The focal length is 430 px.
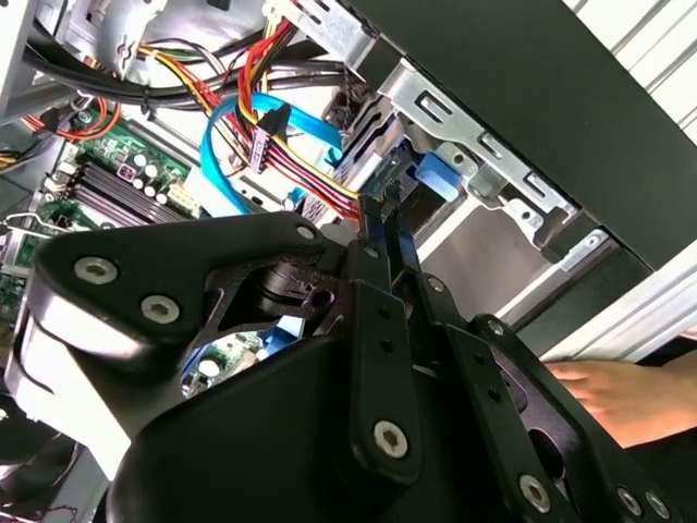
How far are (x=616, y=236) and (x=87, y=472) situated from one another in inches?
15.64

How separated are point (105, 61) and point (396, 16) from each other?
0.186 m

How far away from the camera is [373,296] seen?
97 mm

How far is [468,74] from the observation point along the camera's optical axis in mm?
126

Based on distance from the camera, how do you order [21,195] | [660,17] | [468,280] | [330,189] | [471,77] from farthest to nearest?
[21,195] → [660,17] → [468,280] → [330,189] → [471,77]

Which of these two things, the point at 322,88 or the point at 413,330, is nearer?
the point at 413,330

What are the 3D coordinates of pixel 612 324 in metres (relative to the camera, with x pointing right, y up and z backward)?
(0.244, -0.060, -0.393)

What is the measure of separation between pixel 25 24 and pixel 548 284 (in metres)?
0.200

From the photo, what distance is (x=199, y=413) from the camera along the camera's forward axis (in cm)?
6.3

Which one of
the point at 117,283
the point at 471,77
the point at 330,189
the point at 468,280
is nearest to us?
the point at 117,283

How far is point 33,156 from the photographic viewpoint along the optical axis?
11.47 inches

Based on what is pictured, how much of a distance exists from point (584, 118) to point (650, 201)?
0.133 feet

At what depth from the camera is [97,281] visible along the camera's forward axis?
6.9 centimetres

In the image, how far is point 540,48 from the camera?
0.122m

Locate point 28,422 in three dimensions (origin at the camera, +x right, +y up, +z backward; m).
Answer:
(-0.246, -0.126, -0.330)

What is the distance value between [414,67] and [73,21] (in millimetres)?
195

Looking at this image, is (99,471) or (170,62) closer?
(170,62)

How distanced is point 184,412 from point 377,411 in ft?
0.095

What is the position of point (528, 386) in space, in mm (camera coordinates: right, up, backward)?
(45, -31, -106)

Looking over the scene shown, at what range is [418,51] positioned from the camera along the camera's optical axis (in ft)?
0.403

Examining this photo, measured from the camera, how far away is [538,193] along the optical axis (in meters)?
0.149

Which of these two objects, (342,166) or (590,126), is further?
(342,166)

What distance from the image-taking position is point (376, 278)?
0.110 metres
